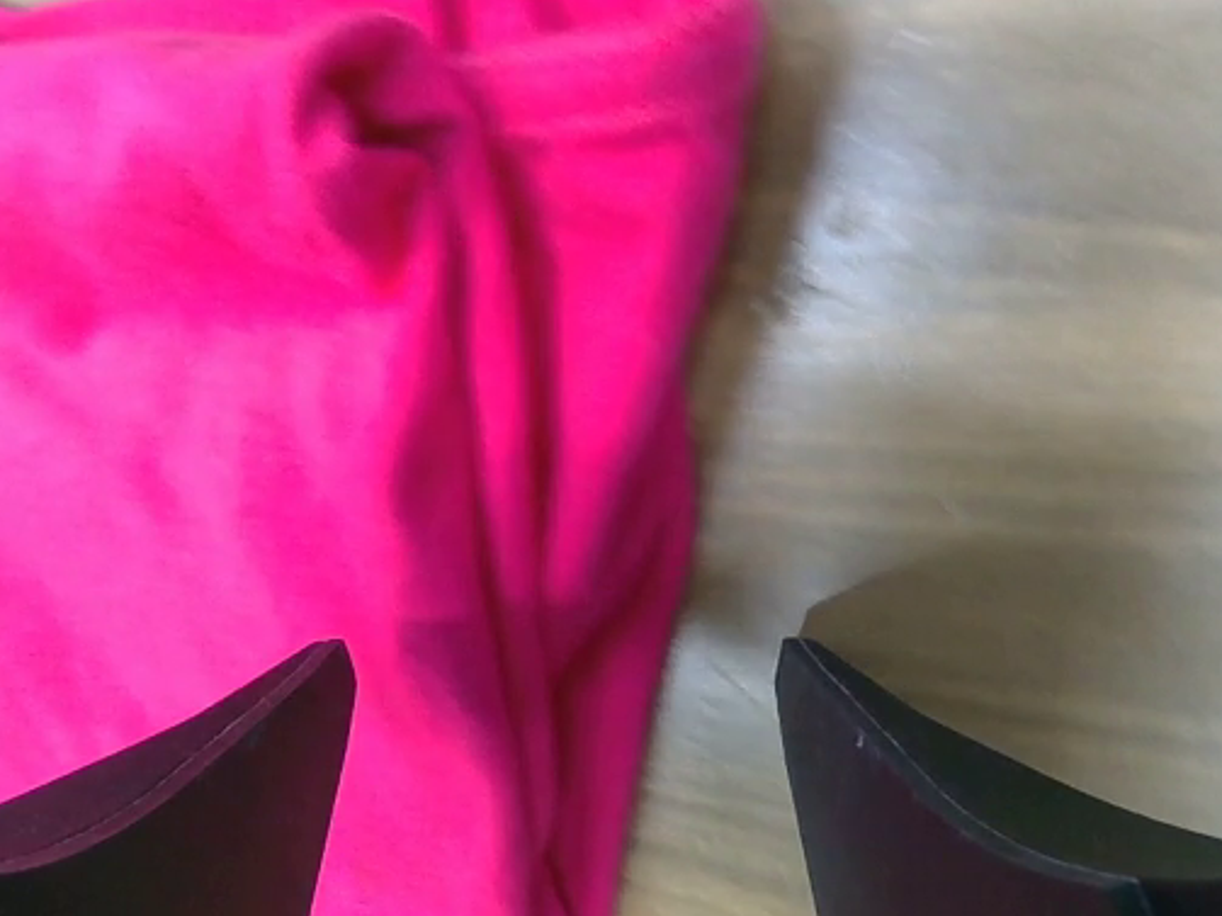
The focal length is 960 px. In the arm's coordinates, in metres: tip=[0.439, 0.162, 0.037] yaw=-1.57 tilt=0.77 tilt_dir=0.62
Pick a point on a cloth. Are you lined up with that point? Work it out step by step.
Cloth: pixel (256, 302)
Spot straight below the gripper: (572, 655)
Error right in the picture ≈ -0.044 m
Error up in the picture ≈ 0.055 m
Picture right, in the arm's axes = (cos(yaw), sin(yaw)) = (cos(-1.57), sin(-1.57)) = (0.001, -1.000)
Picture up, in the arm's axes = (-sin(yaw), cos(yaw)) = (1.000, 0.001)
Move = error right · picture right + error up · picture up = -0.044 · (0.001, -1.000) + 0.055 · (1.000, 0.001) = (0.055, 0.044) m
New position = tip + move = (0.439, 0.162) + (0.055, 0.044) = (0.494, 0.206) m
Distance to move = √(0.055² + 0.044²) = 0.070 m
Lined up (within 0.02 m)? 0.070 ≥ 0.02, so no
